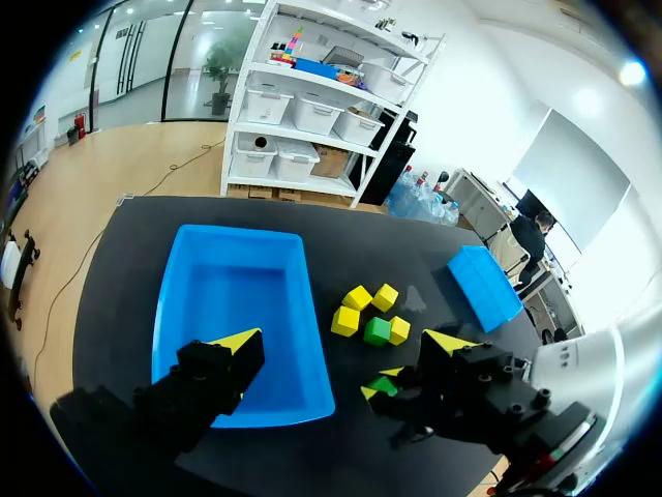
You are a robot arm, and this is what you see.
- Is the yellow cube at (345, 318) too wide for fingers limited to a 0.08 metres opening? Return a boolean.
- False
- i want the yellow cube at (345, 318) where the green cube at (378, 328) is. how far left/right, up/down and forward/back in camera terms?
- 0.046 metres right, 0.019 metres down and 0.007 metres forward.
